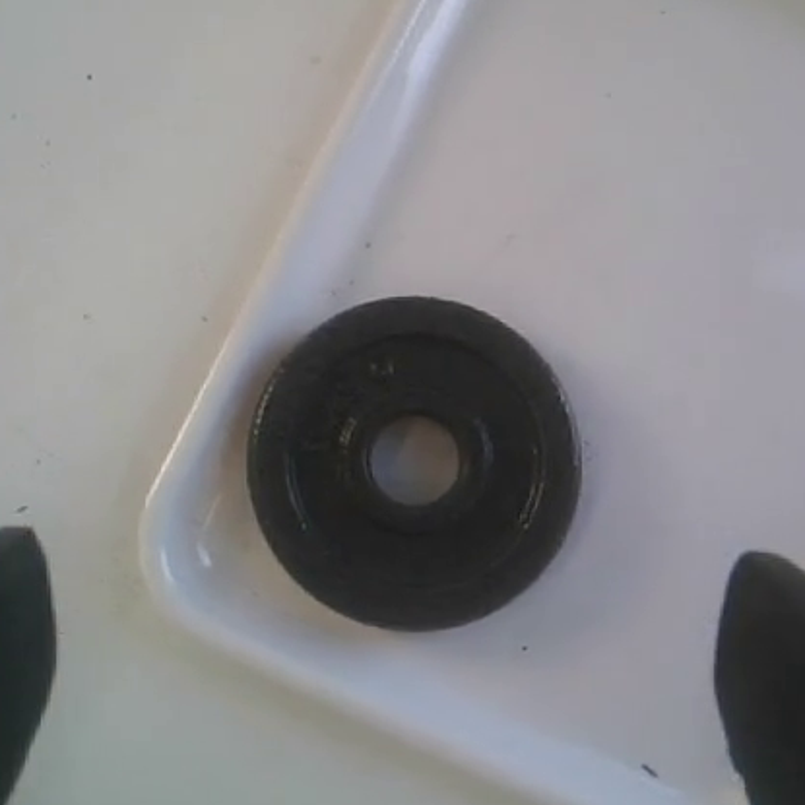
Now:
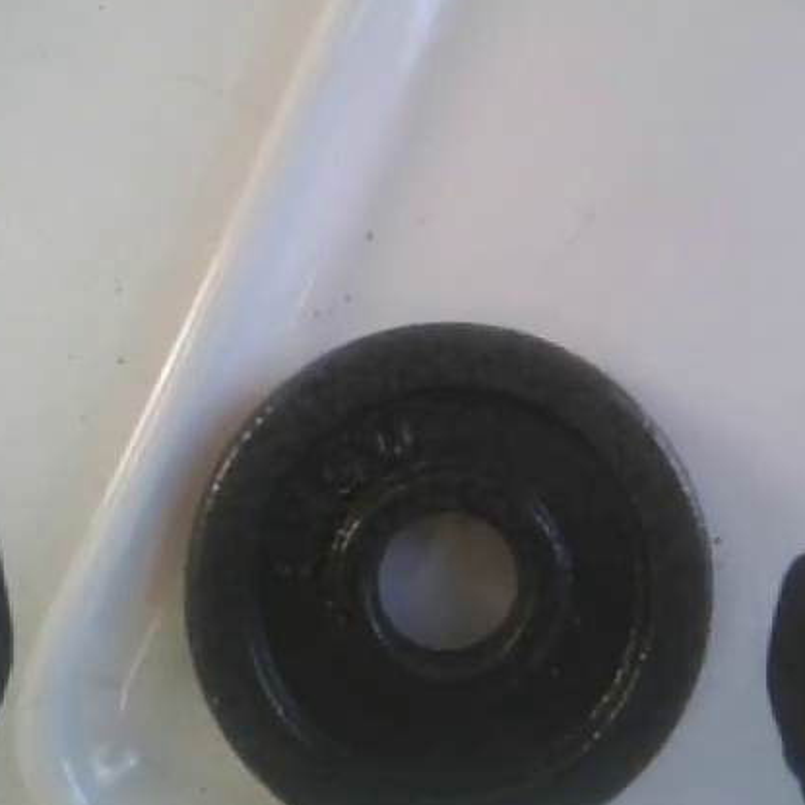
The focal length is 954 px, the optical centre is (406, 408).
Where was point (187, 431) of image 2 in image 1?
[249, 361]
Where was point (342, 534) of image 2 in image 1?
[347, 426]
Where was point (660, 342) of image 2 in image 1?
[556, 317]
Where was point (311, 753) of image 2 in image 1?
[325, 559]
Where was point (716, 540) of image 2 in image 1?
[586, 442]
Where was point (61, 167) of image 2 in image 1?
[171, 194]
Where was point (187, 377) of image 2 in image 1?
[250, 327]
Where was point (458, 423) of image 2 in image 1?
[424, 357]
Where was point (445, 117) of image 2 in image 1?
[420, 170]
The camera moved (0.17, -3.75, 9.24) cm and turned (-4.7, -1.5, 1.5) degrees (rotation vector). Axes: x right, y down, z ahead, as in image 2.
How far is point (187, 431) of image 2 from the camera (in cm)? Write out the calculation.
Same point in image 1: (249, 361)
Lens distortion: small
Without the rotation = (249, 361) rotated by (4.7, 1.5, -1.5) degrees = (271, 286)
Disparity in y = 286 − 431 = -145 px
Pixels from centre = 286 − 408 = -122 px
Depth = (focal length × move down − pixels from centre × move ahead) ÷ disparity = (954 × (-3.75) − (-122) × 9.24) ÷ (-145) = (-3577.5 − (-1127.28)) ÷ (-145) = -2450.22 ÷ (-145) = 16.9 cm
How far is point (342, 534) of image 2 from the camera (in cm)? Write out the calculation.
Same point in image 1: (347, 426)
Lens distortion: small
Without the rotation = (347, 426) rotated by (4.7, 1.5, -1.5) degrees = (371, 349)
Disparity in y = 349 − 534 = -185 px
Pixels from centre = 349 − 408 = -59 px
Depth = (focal length × move down − pixels from centre × move ahead) ÷ disparity = (954 × (-3.75) − (-59) × 9.24) ÷ (-185) = (-3577.5 − (-545.16)) ÷ (-185) = -3032.34 ÷ (-185) = 16.4 cm
